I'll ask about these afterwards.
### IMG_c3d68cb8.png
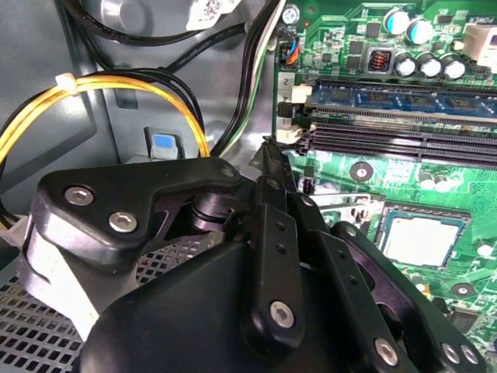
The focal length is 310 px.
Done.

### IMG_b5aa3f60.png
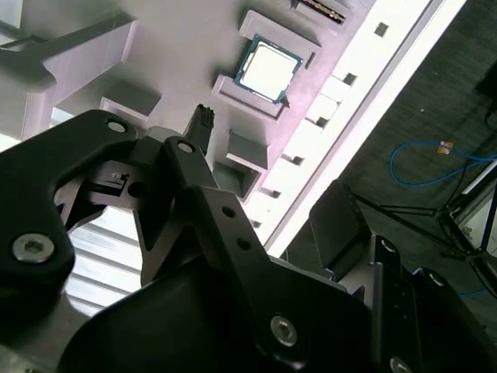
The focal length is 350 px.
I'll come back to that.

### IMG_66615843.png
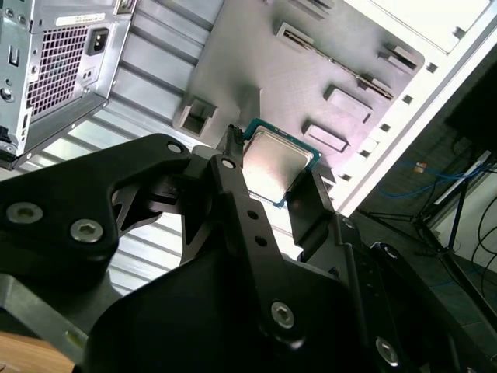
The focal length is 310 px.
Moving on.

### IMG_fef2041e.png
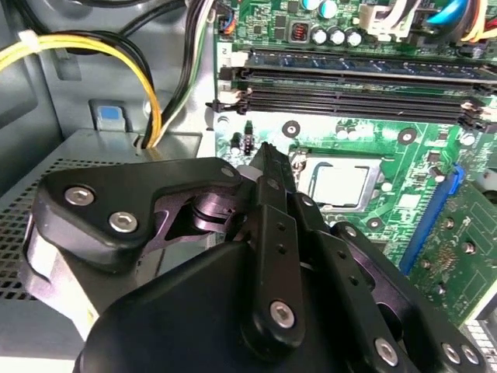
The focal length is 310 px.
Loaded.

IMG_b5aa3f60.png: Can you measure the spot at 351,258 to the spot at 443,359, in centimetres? 4.2
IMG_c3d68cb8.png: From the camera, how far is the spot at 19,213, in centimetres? 15.0
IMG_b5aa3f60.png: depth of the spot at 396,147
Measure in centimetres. 123.5
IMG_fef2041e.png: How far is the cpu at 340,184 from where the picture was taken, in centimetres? 21.5
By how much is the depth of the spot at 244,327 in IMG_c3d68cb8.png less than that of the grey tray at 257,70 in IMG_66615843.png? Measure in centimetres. 27.6
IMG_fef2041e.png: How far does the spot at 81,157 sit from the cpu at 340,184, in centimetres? 16.6
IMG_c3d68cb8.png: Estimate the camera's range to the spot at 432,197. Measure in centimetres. 16.2
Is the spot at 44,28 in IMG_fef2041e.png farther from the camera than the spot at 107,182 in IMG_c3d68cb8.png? Yep
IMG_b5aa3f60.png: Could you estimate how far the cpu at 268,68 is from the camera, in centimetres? 24.6
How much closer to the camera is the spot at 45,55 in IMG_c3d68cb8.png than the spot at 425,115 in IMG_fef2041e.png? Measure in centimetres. 3.8
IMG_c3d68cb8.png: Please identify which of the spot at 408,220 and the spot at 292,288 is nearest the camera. spot at 292,288
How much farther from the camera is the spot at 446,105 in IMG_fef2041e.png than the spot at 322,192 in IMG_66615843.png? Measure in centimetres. 3.9
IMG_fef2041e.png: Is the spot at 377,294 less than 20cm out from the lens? Yep
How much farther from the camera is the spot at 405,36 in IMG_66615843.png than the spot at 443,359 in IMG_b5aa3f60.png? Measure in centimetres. 22.6
